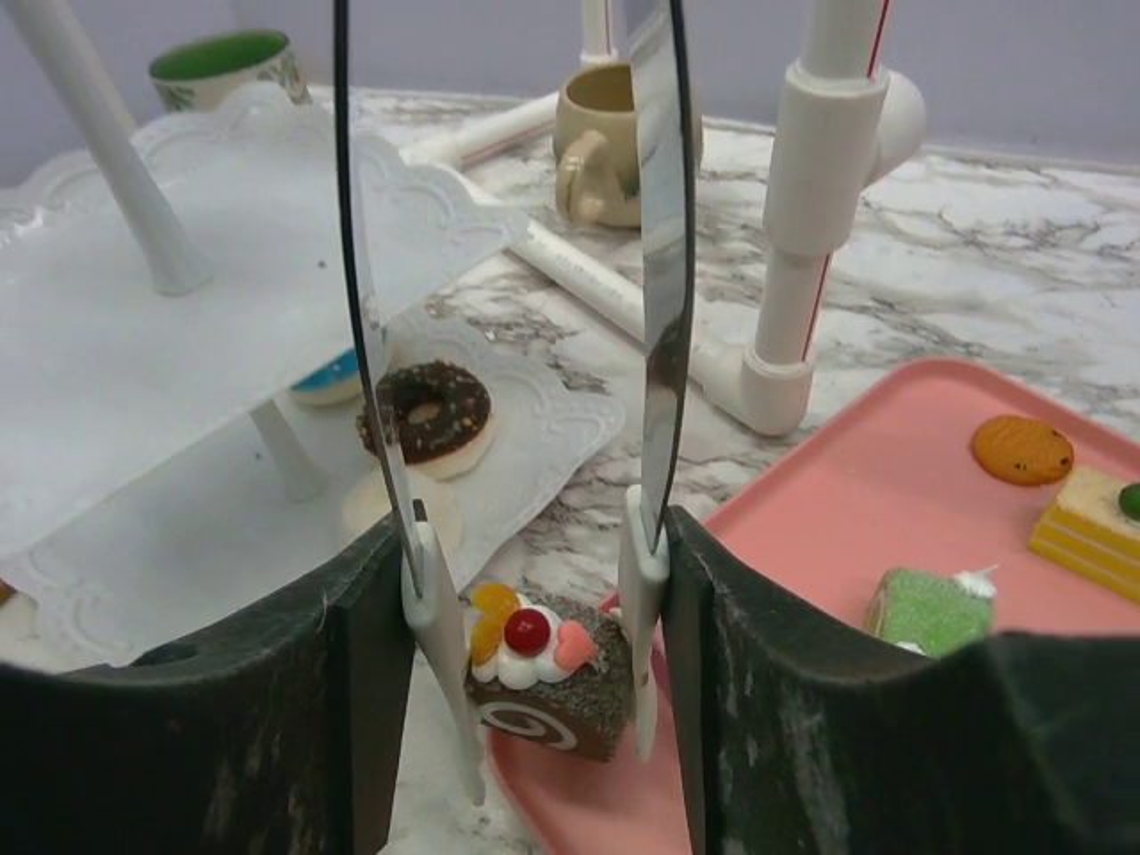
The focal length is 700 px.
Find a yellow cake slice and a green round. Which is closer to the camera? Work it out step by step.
Yellow cake slice: pixel (1082, 533), depth: about 27.2 cm
Green round: pixel (232, 52), depth: about 54.0 cm
Compare the depths: 27.2 < 54.0
Closer: yellow cake slice
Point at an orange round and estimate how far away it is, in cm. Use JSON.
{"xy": [1019, 449], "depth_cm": 32.3}
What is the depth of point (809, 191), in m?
0.248
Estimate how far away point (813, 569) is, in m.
0.298
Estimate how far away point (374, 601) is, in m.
0.108
